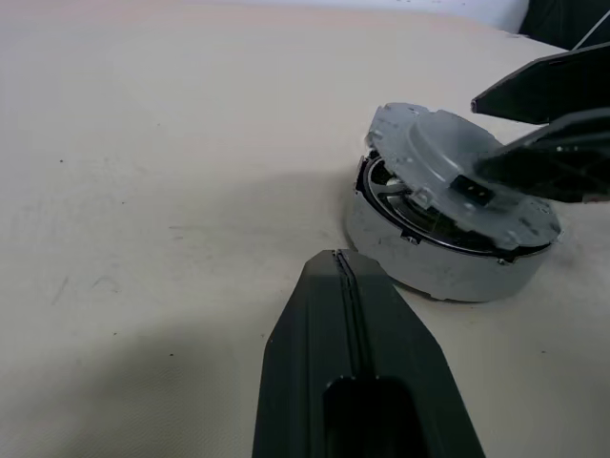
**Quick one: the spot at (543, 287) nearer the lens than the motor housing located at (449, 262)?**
No.

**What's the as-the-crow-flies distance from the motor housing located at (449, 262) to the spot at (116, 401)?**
~120 millimeters.

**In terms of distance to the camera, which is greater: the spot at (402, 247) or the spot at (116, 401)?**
The spot at (402, 247).

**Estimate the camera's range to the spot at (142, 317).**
~130 millimeters.

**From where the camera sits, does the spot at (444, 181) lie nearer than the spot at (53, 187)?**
Yes.

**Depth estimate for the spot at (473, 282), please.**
~146 millimeters.

